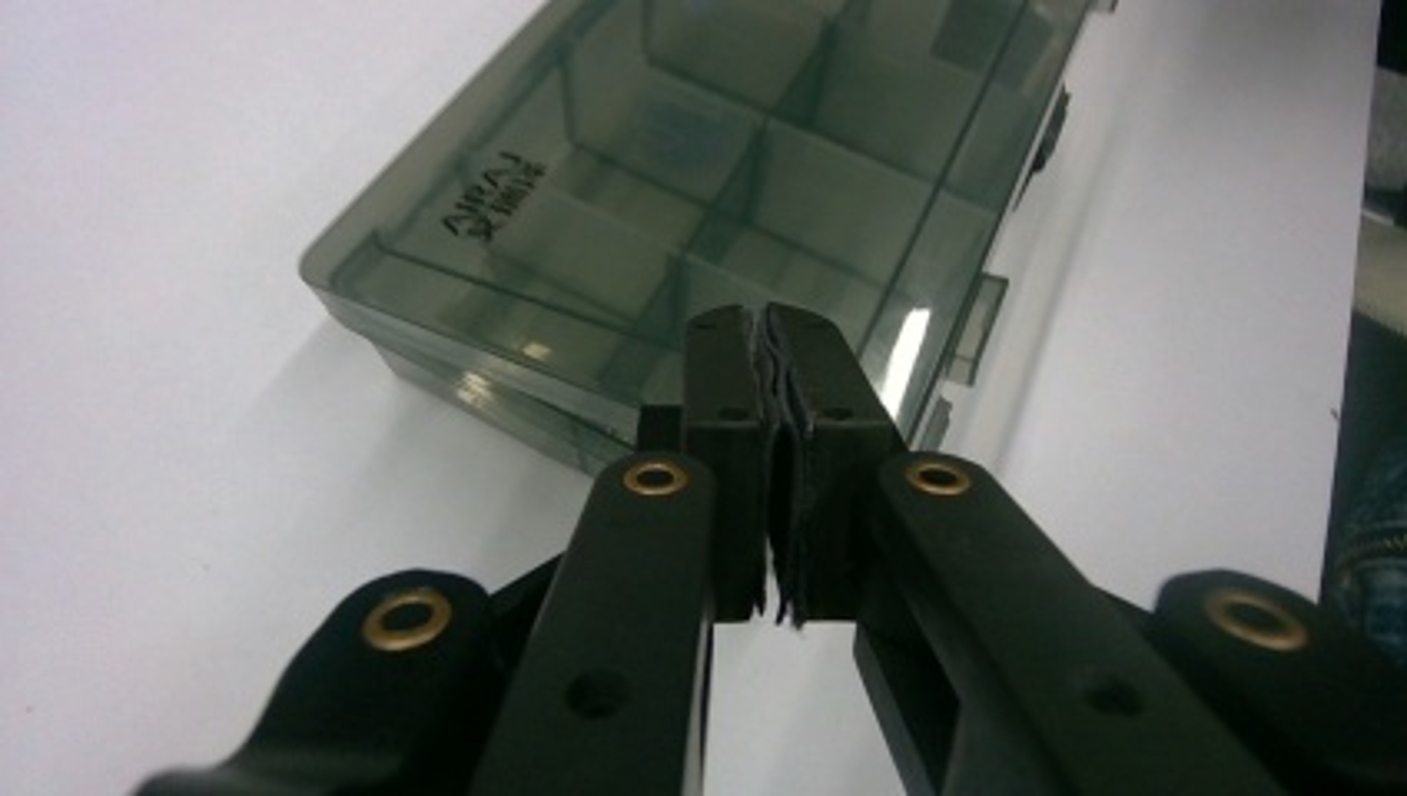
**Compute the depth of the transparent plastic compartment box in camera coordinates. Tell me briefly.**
The distance from the camera to the transparent plastic compartment box is 16.6 cm.

